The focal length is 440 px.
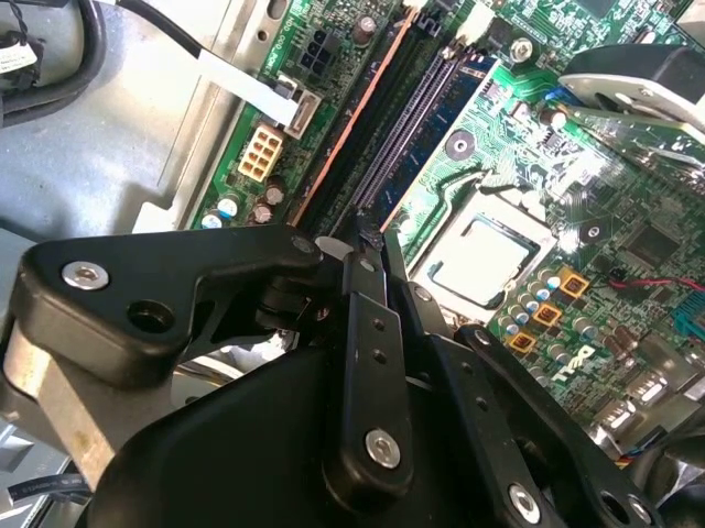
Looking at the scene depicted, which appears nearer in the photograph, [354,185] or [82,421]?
[82,421]

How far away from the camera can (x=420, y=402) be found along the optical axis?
86mm

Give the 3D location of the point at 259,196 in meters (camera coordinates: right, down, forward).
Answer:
(-0.036, -0.027, 0.173)

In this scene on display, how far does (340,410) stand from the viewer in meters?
0.07

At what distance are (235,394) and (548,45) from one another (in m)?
0.16

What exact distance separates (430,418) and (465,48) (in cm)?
12.5

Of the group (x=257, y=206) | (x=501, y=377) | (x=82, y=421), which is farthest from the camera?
(x=257, y=206)

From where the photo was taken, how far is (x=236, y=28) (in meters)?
0.17

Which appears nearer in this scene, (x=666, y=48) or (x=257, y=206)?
(x=666, y=48)

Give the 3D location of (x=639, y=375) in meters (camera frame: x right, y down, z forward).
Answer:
(0.153, 0.060, 0.229)

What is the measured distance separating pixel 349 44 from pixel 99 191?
0.415 feet

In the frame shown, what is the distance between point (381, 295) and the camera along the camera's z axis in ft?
0.37

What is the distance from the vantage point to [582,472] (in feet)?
0.26

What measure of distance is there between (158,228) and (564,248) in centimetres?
18.1

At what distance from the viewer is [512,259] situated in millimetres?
193

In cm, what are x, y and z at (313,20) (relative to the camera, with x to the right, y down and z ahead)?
(-1.3, -8.5, 15.1)

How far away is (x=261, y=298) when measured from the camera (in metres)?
0.10

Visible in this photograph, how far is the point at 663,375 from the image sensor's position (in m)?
0.22

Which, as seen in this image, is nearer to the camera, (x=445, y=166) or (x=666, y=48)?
(x=666, y=48)

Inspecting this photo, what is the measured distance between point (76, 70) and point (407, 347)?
161 mm

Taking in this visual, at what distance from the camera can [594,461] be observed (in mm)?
84

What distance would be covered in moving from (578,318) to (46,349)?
8.58 inches

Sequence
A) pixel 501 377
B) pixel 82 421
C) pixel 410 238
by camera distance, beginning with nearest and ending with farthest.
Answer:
pixel 82 421 < pixel 501 377 < pixel 410 238
